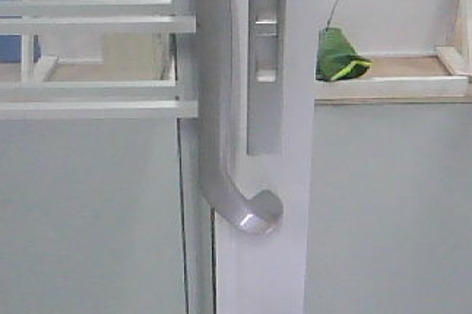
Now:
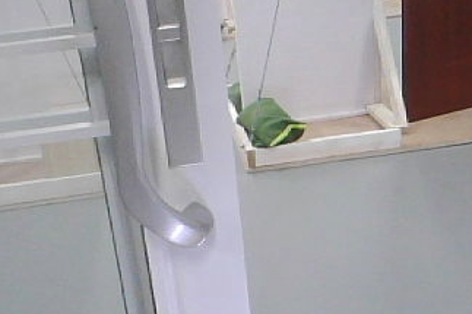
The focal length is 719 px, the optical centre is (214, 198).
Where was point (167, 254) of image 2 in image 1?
[232, 235]
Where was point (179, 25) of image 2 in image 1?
[277, 21]
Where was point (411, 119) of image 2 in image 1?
out of view
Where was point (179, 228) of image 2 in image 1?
[248, 217]
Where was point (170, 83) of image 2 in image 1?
[260, 76]
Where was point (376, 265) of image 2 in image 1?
[421, 217]
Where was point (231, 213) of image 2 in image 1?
[300, 203]
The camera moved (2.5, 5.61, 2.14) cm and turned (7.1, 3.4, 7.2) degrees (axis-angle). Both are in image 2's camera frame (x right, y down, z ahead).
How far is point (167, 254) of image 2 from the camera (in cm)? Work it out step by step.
Match in image 1: (232, 235)
Lens distortion: small
Without the rotation = (232, 235) rotated by (-7.1, -3.4, -7.2) degrees = (200, 325)
Disparity in y = 325 - 254 = 71 px
Pixels from centre = 325 - 198 = 127 px
Depth = (focal length * move down - pixels from centre * move ahead) / disparity = (719 * 5.61 - 127 * 2.14) / 71 = (4033.59 - 271.78) / 71 = 3761.81 / 71 = 53.0 cm
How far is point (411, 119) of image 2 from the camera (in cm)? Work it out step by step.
Match in image 1: out of view, so can't triangulate
Estimated depth ≈ 320.8 cm
